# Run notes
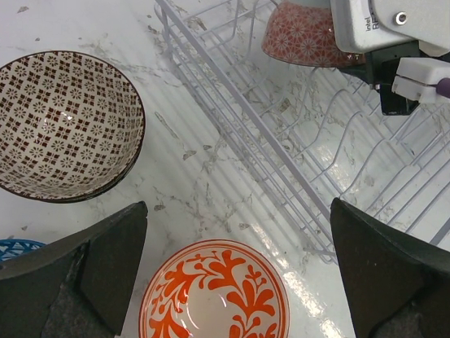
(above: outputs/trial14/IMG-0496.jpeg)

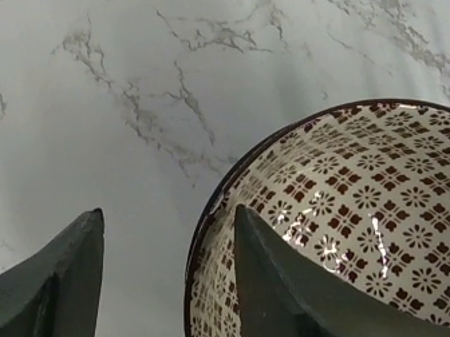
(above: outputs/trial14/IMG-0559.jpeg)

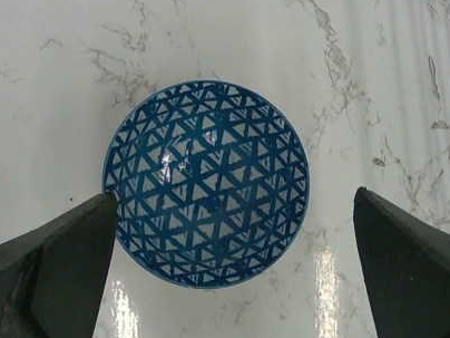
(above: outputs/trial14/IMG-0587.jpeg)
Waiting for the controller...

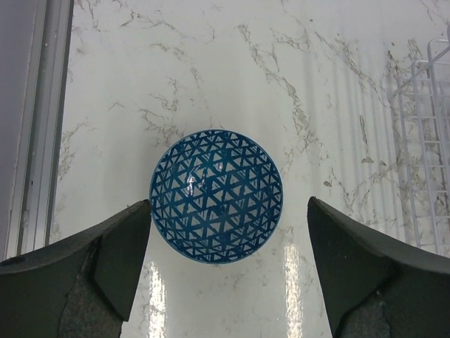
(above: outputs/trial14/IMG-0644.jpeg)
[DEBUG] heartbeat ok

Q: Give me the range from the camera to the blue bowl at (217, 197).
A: Approximately 30.1 centimeters
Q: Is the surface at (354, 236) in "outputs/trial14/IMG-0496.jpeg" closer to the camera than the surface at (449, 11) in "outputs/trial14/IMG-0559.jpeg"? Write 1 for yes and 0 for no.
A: 1
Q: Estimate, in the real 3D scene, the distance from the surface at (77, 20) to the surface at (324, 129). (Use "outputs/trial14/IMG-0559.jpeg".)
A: Approximately 11.5 centimeters
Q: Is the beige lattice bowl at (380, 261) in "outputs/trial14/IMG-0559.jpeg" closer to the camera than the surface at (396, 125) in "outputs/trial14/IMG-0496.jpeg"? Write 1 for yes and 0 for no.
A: 1
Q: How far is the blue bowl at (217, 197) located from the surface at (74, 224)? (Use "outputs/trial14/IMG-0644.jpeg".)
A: Approximately 14.2 centimeters
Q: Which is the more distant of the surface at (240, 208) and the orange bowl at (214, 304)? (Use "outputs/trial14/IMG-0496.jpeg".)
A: The surface at (240, 208)
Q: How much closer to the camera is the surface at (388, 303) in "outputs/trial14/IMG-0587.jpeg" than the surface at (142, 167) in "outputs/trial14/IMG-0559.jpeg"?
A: 10.0 centimeters
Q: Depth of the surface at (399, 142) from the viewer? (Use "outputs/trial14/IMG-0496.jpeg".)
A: Approximately 39.1 centimeters
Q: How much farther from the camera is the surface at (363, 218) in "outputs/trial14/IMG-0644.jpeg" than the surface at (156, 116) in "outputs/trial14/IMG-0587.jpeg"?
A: 6.8 centimeters
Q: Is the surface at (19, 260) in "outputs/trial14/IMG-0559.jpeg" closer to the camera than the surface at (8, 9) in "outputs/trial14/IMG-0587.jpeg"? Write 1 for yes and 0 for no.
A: 1
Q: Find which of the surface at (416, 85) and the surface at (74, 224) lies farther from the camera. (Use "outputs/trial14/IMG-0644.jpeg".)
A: The surface at (416, 85)
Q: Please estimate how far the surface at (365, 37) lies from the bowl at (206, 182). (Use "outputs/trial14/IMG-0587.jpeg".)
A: Approximately 17.1 centimeters
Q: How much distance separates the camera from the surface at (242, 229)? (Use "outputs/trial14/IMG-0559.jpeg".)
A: Approximately 12.8 centimeters
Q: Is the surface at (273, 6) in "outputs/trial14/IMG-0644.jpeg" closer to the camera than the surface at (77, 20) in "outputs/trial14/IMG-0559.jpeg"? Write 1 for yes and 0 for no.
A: 0
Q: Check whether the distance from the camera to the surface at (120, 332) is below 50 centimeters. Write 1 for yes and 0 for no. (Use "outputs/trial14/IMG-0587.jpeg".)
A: 1
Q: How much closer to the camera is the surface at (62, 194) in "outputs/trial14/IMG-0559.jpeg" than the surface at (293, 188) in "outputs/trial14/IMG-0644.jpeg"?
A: 11.5 centimeters
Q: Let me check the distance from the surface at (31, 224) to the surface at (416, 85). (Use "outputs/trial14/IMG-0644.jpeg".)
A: Approximately 47.6 centimeters
